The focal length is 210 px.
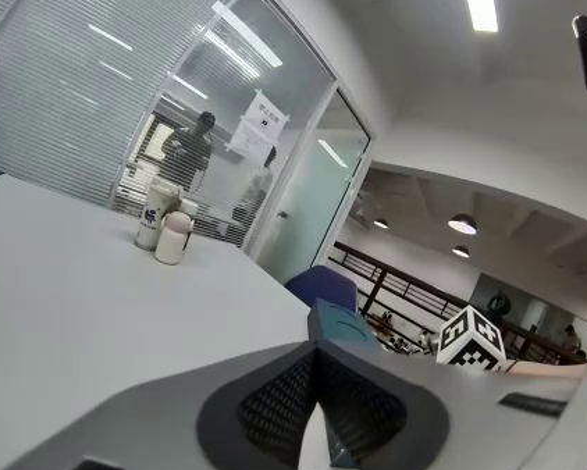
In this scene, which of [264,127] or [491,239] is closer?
[264,127]

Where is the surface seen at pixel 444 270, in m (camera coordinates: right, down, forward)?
(3.323, 0.769, 3.977)

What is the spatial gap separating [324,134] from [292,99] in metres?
0.55

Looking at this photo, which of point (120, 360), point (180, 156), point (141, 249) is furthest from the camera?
point (180, 156)

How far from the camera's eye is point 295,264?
2.30 m

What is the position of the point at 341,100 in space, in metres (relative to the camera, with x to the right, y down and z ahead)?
(0.480, -1.375, 1.908)

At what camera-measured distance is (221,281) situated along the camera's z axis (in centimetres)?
58.3

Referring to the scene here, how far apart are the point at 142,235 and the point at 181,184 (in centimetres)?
83.7

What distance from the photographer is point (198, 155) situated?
122.9cm

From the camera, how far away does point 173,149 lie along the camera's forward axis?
3.663 feet

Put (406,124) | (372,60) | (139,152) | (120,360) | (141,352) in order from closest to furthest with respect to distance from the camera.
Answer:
(120,360)
(141,352)
(139,152)
(372,60)
(406,124)

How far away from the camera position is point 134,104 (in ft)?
2.89

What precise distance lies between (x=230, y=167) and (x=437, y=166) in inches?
84.42

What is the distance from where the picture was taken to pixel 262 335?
0.42m

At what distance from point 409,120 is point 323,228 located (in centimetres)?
184.1

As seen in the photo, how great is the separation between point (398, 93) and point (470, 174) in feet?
4.82

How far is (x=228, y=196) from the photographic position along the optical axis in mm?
1483

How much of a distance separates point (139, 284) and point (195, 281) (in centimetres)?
14.9

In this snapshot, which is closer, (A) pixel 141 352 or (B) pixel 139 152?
(A) pixel 141 352

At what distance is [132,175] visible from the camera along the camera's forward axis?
1.02m

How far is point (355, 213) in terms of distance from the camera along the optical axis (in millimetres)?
5296

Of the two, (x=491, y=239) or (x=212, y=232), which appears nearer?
(x=212, y=232)

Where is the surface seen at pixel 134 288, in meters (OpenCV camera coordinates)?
(-0.315, 0.104, 0.352)
